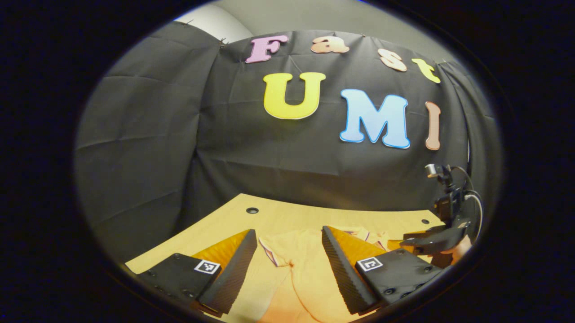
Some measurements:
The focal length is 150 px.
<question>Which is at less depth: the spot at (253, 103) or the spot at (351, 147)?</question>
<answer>The spot at (351, 147).</answer>
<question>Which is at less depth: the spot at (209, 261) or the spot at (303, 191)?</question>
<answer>The spot at (209, 261).</answer>
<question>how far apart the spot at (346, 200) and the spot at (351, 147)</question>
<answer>31.1 cm.</answer>
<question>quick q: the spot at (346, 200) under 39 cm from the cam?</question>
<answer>No.</answer>
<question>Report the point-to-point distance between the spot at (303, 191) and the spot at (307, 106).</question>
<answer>52.9 cm.</answer>
